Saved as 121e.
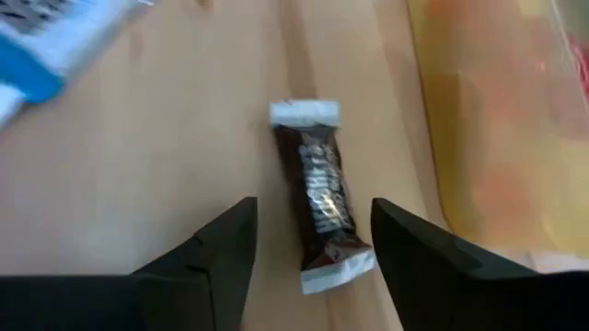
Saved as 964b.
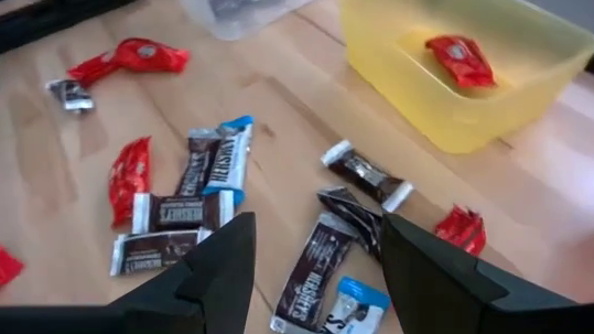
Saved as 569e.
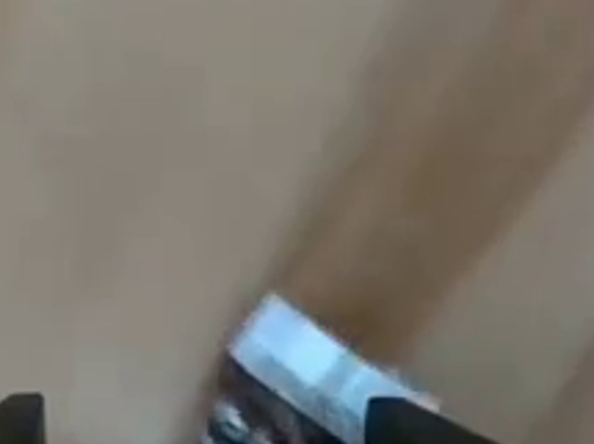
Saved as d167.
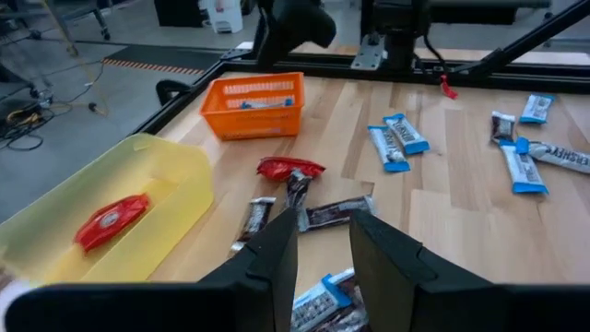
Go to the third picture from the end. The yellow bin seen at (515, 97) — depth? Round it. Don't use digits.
Twenty-five centimetres.

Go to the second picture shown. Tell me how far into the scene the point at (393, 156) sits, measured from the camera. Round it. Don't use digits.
Thirty centimetres.

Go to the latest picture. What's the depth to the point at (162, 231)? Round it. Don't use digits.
Twenty-nine centimetres.

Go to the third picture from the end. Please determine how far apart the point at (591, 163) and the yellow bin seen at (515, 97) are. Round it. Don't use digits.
Nine centimetres.

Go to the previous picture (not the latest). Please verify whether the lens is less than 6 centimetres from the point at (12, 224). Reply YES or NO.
NO.

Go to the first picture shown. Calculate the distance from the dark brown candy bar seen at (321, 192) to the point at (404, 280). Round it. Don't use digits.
Four centimetres.

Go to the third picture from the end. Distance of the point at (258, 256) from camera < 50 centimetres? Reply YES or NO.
YES.

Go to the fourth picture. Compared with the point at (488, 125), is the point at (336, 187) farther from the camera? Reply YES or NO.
NO.

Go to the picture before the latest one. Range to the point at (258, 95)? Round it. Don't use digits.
Twelve centimetres.

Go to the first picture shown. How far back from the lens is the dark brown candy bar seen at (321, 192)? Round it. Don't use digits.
Twelve centimetres.

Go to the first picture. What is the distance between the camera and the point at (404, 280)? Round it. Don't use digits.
Eight centimetres.

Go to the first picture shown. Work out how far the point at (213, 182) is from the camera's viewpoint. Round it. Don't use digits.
Twelve centimetres.

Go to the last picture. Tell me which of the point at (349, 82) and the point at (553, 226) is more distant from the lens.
The point at (349, 82).

